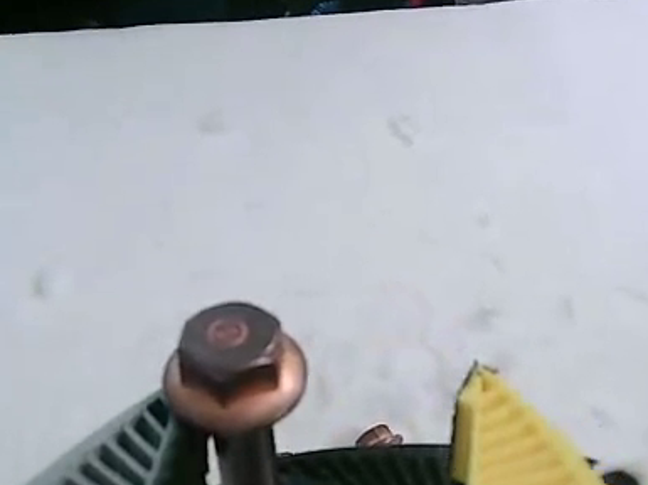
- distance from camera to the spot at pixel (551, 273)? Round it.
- It's 16 inches away.
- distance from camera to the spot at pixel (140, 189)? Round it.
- It's 16 inches away.
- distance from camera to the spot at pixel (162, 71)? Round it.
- It's 19 inches away.
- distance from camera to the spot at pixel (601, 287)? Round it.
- It's 16 inches away.
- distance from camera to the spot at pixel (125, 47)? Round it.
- It's 19 inches away.
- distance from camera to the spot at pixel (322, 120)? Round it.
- It's 18 inches away.
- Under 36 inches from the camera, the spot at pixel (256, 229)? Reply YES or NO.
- YES.
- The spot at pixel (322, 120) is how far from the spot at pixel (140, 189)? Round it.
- Approximately 5 inches.
